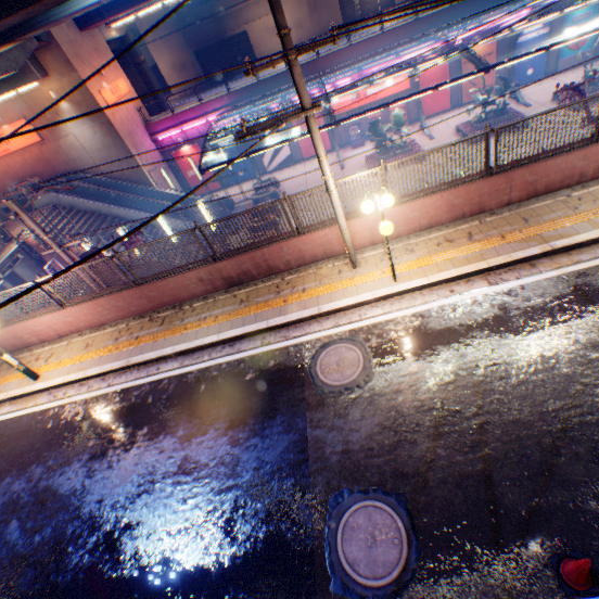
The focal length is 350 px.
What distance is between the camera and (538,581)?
4399mm

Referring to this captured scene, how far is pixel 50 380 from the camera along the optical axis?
1044cm

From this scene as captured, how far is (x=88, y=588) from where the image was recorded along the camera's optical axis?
6266 mm

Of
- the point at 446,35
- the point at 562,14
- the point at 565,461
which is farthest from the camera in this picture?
the point at 446,35

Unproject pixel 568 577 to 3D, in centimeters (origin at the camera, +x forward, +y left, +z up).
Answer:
(426, -328, -339)

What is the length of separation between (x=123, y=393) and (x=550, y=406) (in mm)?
9509

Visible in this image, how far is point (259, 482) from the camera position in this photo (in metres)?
6.48

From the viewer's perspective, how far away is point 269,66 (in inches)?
247

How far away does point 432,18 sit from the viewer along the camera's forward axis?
24.1 meters

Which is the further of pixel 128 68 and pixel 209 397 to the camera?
pixel 128 68

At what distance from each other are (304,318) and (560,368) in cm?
531

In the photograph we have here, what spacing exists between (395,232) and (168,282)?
6.70m

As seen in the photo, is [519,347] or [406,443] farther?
[519,347]

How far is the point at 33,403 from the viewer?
1030 cm

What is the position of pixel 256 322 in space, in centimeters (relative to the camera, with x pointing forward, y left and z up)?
(917, 111, -60)

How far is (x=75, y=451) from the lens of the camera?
850 cm

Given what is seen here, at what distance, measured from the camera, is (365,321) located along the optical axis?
823 cm

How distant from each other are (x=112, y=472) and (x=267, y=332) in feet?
14.7

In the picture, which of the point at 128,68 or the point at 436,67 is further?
the point at 128,68

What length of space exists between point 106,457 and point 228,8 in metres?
48.6

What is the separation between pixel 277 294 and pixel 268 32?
44.8 meters

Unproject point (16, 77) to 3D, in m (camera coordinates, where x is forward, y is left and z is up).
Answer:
(19.94, 16.11, 12.70)

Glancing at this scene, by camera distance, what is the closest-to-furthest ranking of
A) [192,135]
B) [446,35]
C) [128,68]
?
1. [446,35]
2. [192,135]
3. [128,68]
